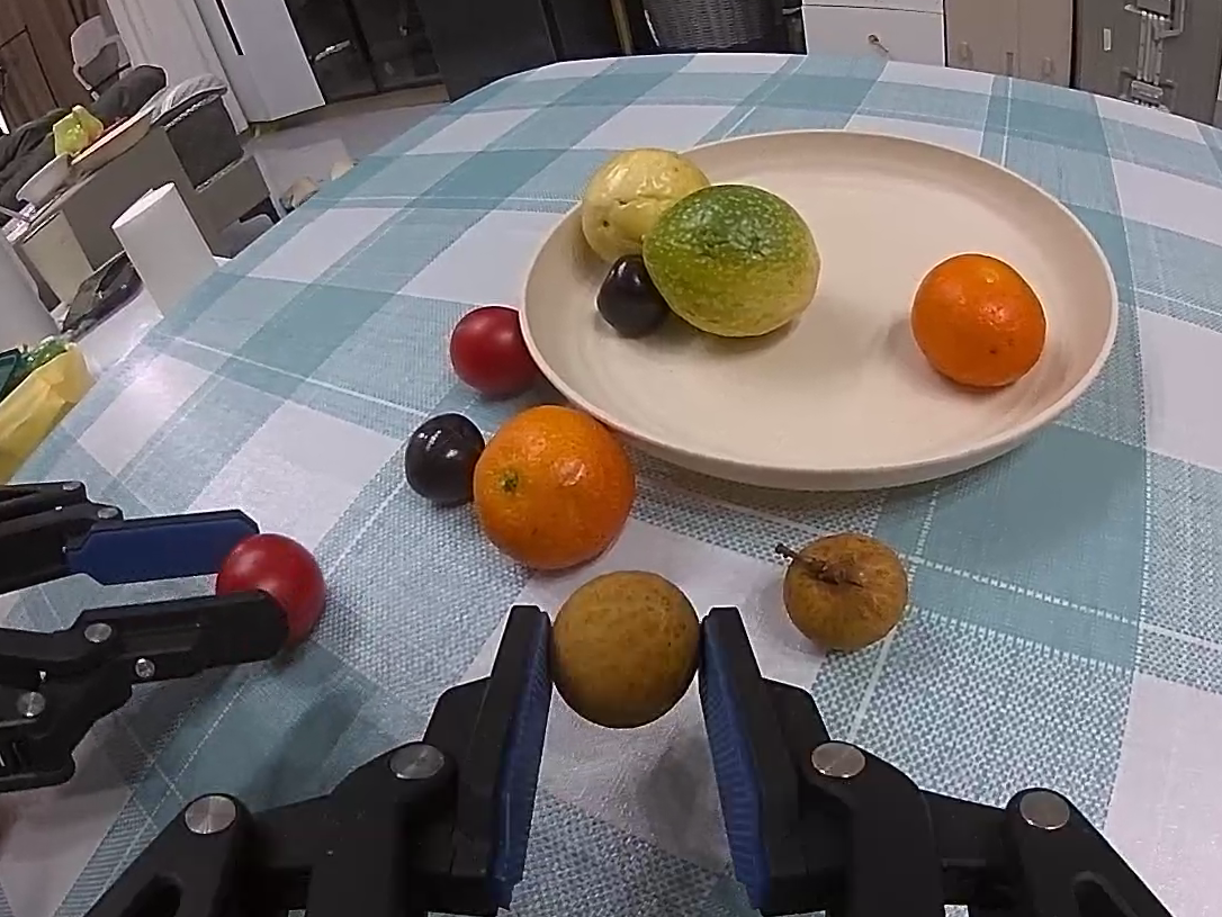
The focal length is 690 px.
Q1. If the camera's view of one object were obstructed by the other after lining them up, which would be doing the obstructing, the tomato at (492,359) or the brown round fruit at (623,638)?
A1. the brown round fruit

Q2. Sharing only one half of the picture, left or right, which half would mostly leave out the cream plate at (836,399)?
A2. left

Q3. If rows were numbered upward starting from the bottom edge, which of the tomato at (492,359) or the brown round fruit at (623,638) would be in a higher-numbered row?
A3. the tomato

